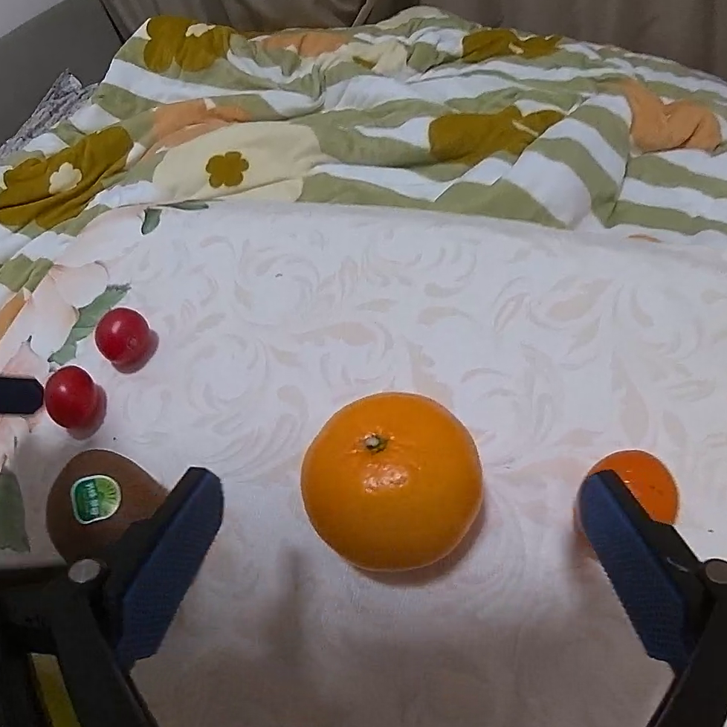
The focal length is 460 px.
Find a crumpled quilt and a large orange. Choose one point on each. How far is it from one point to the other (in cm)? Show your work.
Crumpled quilt: pixel (398, 138), depth ≈ 60.4 cm
Large orange: pixel (391, 479), depth ≈ 12.4 cm
Difference across the image ≈ 33.8 cm
Depth difference = 60.4 - 12.4 = 48.0 cm
Distance = √(difference across the image² + depth difference²) = √(33.8² + 48.0²) = 58.7 cm
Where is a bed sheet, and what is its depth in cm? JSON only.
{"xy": [398, 303], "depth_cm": 22.0}
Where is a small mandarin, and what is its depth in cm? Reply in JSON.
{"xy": [643, 480], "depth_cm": 12.8}
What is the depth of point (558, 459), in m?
0.167
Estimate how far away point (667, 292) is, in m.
0.208
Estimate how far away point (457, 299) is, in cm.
21.7
